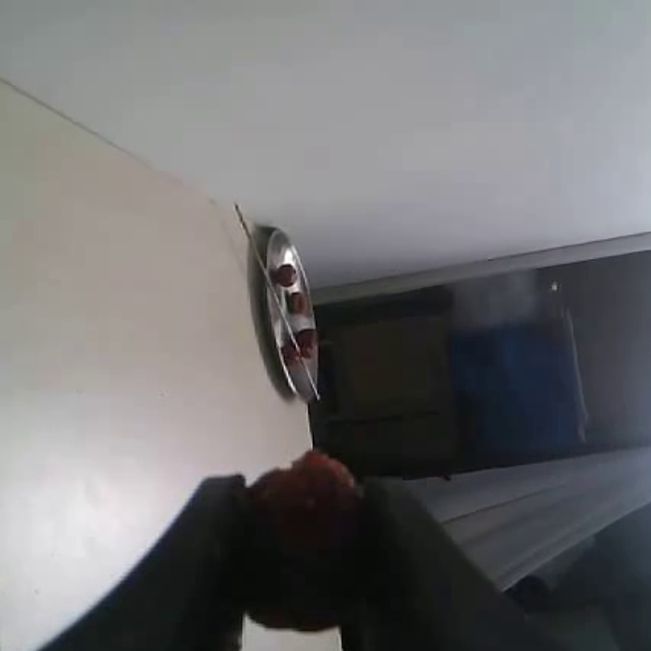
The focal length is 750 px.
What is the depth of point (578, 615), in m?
3.136
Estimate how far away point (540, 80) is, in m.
0.532
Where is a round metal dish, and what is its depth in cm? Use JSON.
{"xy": [299, 372], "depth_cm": 86.5}
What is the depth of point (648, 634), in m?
3.048
